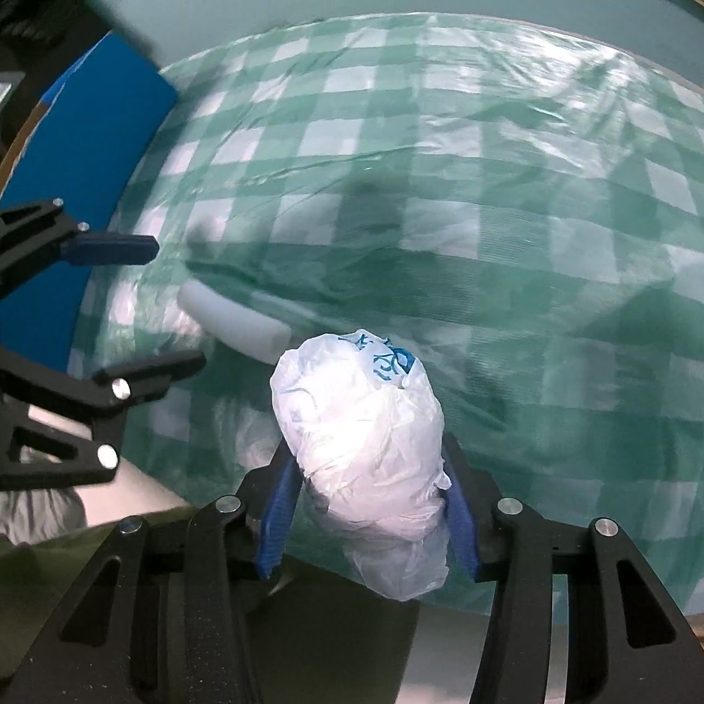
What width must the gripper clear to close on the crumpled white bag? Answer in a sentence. I'd estimate 1.6 inches.
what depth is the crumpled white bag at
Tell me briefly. About 3.3 inches from the camera.
